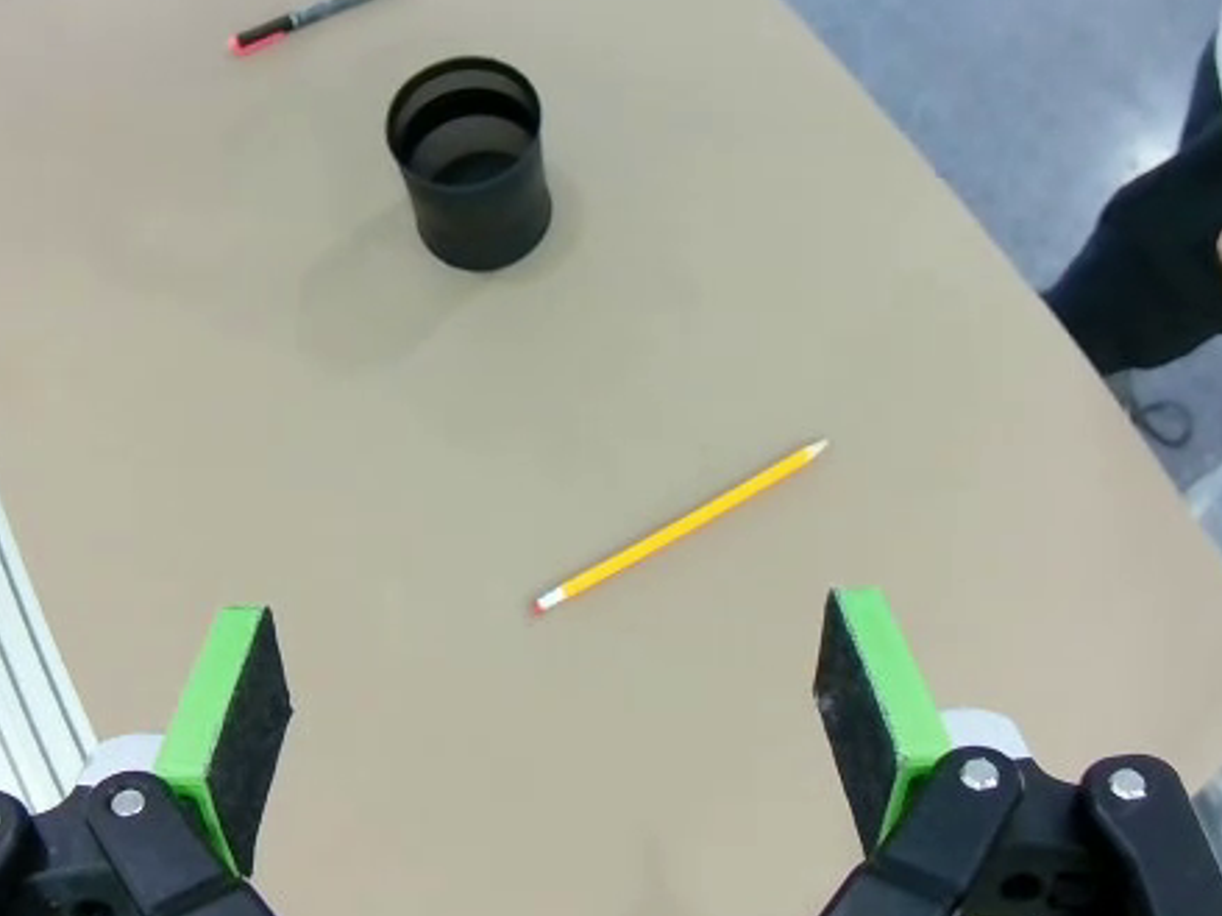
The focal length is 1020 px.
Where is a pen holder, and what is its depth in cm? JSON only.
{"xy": [463, 123], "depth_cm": 56.5}
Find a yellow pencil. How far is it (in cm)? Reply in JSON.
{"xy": [791, 463], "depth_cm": 53.1}
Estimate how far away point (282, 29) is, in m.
0.664
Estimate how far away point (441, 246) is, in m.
0.576
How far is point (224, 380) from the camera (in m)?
0.579
